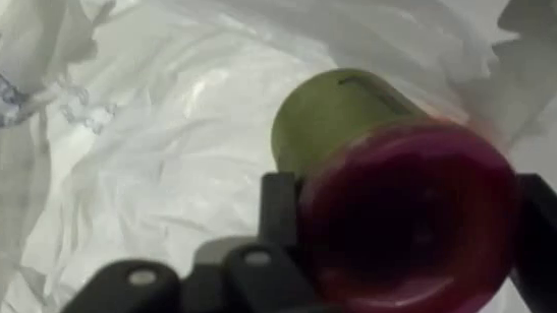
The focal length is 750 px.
Quick one: depth of the spot at pixel [65, 167]? Round it. -> 0.33 m
I need to know: is the purple lid located at [405, 235] over 0.3 m from the camera? Return a boolean. -> false
Tell me the depth offset from the spot at pixel [387, 211] to the spot at pixel [466, 84]. Round it. -> 0.13 m
